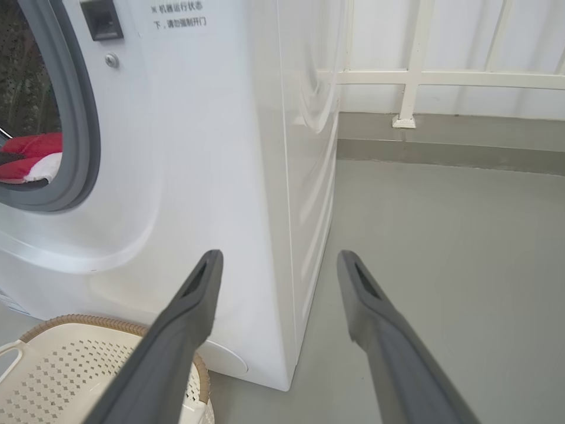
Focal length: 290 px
### The white railing at (482, 80) or point (156, 82): which one is farther away from the camera?
Options: the white railing at (482, 80) | point (156, 82)
the white railing at (482, 80)

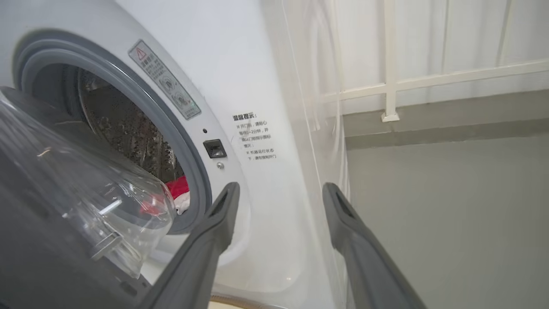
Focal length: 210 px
### Point (222, 72) or the white railing at (387, 60): which one is farther away from the camera?
Options: the white railing at (387, 60) | point (222, 72)
the white railing at (387, 60)

